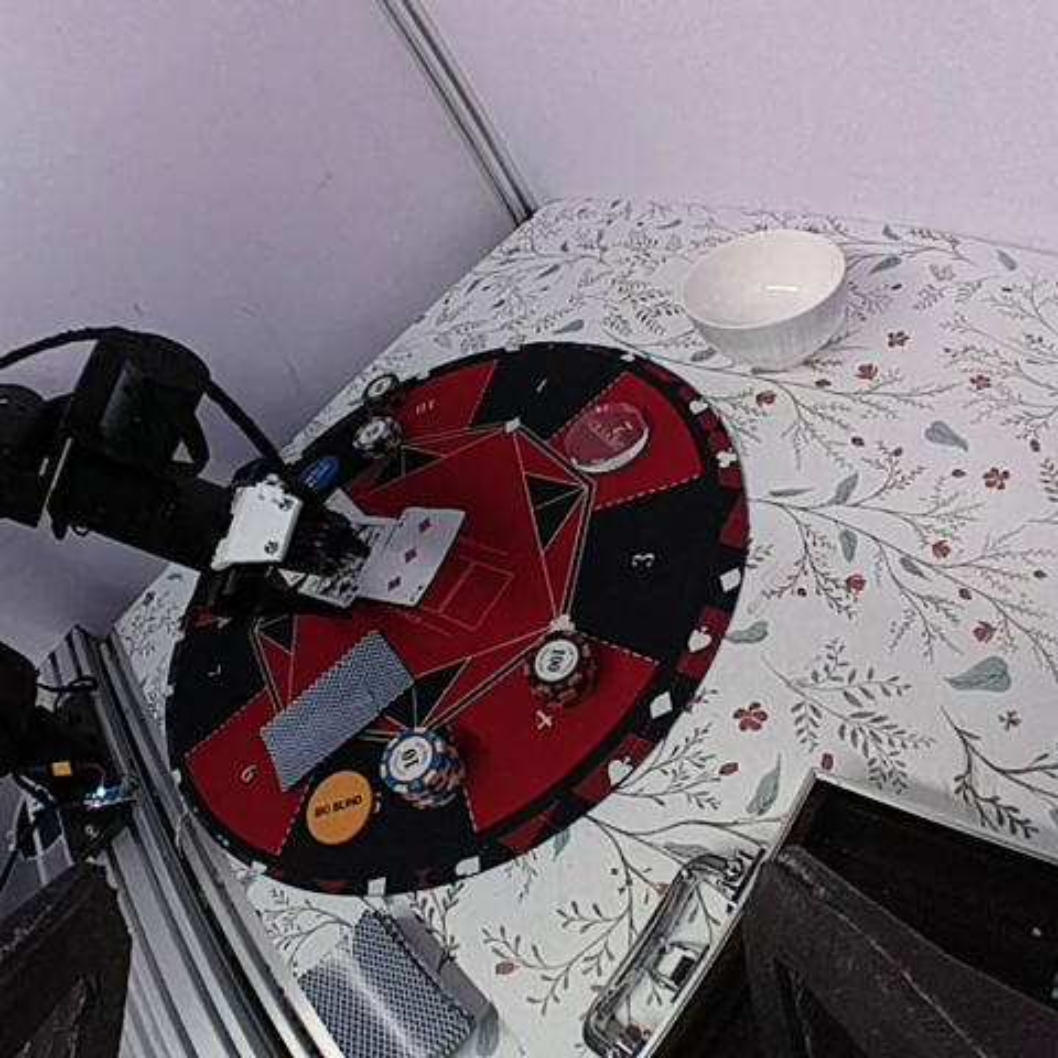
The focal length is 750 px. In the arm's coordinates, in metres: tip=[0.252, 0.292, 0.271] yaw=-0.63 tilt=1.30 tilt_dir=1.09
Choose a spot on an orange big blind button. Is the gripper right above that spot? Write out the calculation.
Orange big blind button: pixel (342, 803)
Going straight down, the gripper lands at: (734, 1035)
Offset right in the image ≈ -0.203 m
Offset up in the image ≈ 0.172 m
Image right, in the arm's axes = (cos(yaw), sin(yaw)) = (cos(-0.63), sin(-0.63)) = (0.808, -0.589)
Image up, in the arm's axes = (-sin(yaw), cos(yaw)) = (0.589, 0.808)
Move = offset right · image right + offset up · image up = -0.203 · (0.808, -0.589) + 0.172 · (0.589, 0.808) = (-0.063, 0.259) m
New position = tip + move = (0.252, 0.292) + (-0.063, 0.259) = (0.189, 0.551) m
Distance to move = √((-0.063)² + 0.259²) = 0.267 m
Lined up (within 0.02 m)? 0.267 ≥ 0.02, so no
